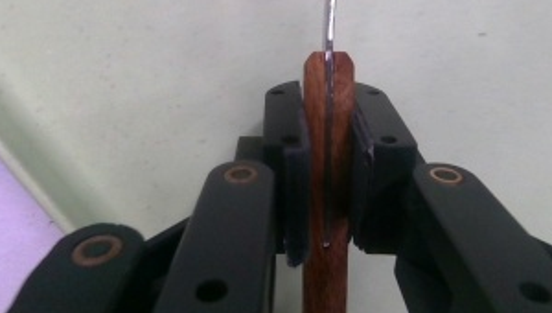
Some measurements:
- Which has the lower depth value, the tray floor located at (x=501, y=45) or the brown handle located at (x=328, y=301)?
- The brown handle, I think.
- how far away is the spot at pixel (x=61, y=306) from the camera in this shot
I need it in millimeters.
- Estimated at 55 mm.
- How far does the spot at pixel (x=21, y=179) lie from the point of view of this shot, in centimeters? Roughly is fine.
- Its depth is about 10 cm.
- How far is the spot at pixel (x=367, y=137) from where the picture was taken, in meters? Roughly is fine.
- The depth is 0.08 m.
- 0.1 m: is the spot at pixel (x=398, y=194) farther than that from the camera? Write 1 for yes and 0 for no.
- 0
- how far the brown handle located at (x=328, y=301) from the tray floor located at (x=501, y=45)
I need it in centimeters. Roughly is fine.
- Looks like 10 cm.
